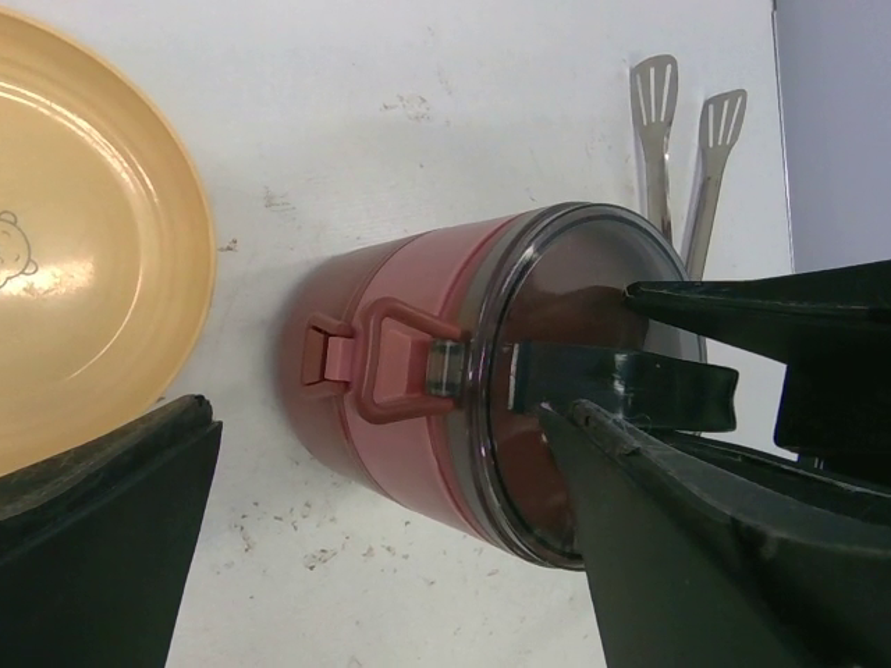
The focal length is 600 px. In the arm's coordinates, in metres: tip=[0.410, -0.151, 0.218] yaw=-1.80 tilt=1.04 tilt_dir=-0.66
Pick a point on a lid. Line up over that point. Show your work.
Lid: at (585, 249)
Where the gripper would land: (179, 377)
Offset right in the image ≈ 0.099 m
Offset up in the image ≈ 0.052 m
Image right, in the arm's axes = (cos(yaw), sin(yaw)) = (cos(-1.80), sin(-1.80)) = (-0.227, -0.974)
Image up, in the arm's axes = (-sin(yaw), cos(yaw)) = (0.974, -0.227)
Move = offset right × image right + offset up × image up = 0.099 × (-0.227, -0.974) + 0.052 × (0.974, -0.227) = (0.028, -0.108) m
New position = tip + move = (0.410, -0.151) + (0.028, -0.108) = (0.438, -0.259) m
Distance to move = √(0.028² + (-0.108)²) = 0.112 m
Lined up already (within 0.02 m)? 0.112 ≥ 0.02, so no
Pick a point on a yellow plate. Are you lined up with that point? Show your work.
Yellow plate: at (18, 226)
Where the gripper would land: (179, 377)
Offset right in the image ≈ -0.074 m
Offset up in the image ≈ 0.071 m
Image right, in the arm's axes = (cos(yaw), sin(yaw)) = (cos(-1.80), sin(-1.80)) = (-0.227, -0.974)
Image up, in the arm's axes = (-sin(yaw), cos(yaw)) = (0.974, -0.227)
Move = offset right × image right + offset up × image up = -0.074 × (-0.227, -0.974) + 0.071 × (0.974, -0.227) = (0.086, 0.056) m
New position = tip + move = (0.410, -0.151) + (0.086, 0.056) = (0.496, -0.095) m
Distance to move = √(0.086² + 0.056²) = 0.103 m
Lined up (within 0.02 m)? 0.103 ≥ 0.02, so no
